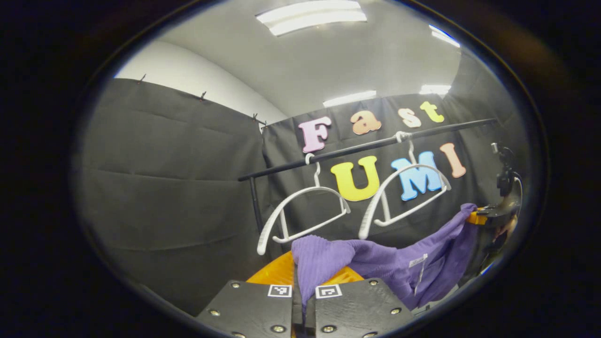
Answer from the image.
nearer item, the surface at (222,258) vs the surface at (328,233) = The surface at (222,258)
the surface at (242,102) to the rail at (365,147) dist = 197 cm
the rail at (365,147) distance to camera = 38 cm
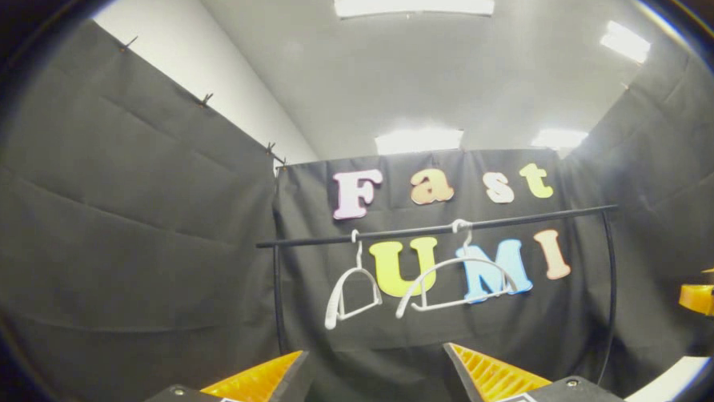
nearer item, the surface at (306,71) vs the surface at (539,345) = The surface at (539,345)
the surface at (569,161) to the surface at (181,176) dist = 221 cm
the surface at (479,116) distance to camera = 276 cm
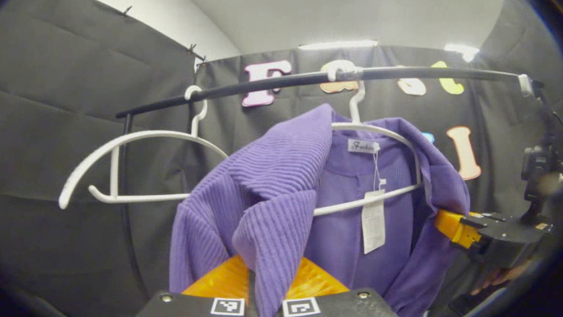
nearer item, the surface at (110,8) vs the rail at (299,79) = The rail at (299,79)
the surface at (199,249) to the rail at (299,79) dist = 29 cm
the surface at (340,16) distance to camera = 201 cm
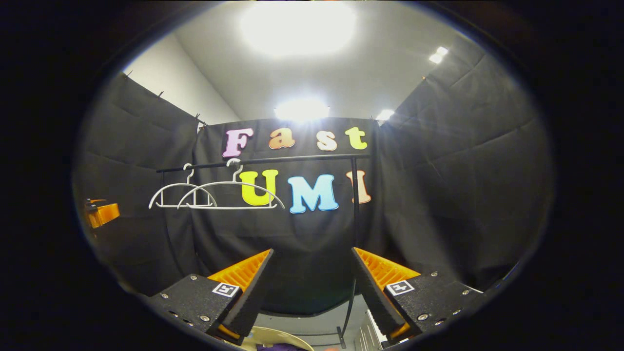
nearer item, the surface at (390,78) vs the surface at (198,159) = The surface at (198,159)
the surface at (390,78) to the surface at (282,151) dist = 251 cm
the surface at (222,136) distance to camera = 126 cm
